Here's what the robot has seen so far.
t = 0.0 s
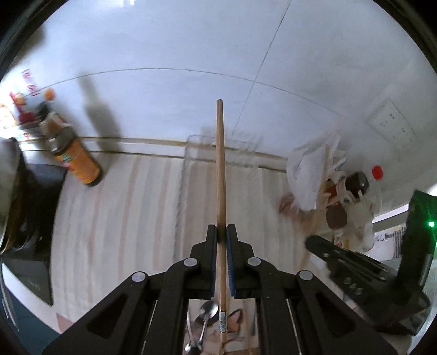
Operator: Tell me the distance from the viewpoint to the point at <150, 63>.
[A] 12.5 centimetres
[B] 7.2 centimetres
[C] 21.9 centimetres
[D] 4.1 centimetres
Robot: C
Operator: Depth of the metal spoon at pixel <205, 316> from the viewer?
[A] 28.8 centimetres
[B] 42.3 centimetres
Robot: A
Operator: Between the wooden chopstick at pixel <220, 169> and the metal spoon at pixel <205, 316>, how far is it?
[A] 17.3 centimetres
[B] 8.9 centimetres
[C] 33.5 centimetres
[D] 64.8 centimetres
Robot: C
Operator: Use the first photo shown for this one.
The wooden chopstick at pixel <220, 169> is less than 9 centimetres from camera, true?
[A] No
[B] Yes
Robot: A
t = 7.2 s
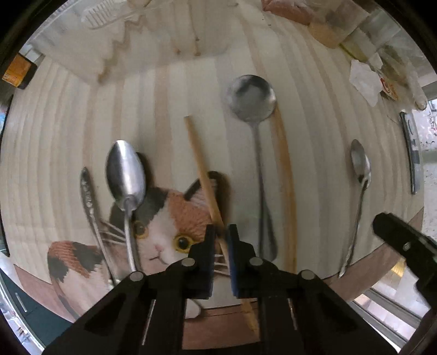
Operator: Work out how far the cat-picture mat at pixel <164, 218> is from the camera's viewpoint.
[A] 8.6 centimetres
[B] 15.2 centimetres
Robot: B
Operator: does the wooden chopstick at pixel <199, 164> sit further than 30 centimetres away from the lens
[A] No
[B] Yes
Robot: A
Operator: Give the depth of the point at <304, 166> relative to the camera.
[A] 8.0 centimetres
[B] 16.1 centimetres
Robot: B
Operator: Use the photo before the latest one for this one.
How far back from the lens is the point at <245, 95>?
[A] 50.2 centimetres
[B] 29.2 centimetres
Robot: B
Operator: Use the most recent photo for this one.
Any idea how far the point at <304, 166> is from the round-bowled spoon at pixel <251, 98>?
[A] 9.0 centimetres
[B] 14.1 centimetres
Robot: A
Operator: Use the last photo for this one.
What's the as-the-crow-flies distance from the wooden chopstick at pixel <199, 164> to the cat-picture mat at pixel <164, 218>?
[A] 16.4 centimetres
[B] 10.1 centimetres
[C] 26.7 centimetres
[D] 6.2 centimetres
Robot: D
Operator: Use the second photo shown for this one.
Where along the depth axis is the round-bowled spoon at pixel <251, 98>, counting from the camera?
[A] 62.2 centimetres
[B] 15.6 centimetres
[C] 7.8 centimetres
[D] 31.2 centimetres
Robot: B
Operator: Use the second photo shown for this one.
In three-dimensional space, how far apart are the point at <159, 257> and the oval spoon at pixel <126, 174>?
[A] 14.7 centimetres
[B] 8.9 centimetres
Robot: B
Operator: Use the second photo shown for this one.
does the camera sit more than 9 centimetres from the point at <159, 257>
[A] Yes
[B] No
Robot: A
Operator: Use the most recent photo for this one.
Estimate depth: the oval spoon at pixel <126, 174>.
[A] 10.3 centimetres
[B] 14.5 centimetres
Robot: B
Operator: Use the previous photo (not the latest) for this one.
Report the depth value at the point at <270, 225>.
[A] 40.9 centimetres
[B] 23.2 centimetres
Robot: A
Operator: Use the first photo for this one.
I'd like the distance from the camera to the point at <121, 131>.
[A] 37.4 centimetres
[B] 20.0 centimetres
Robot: A
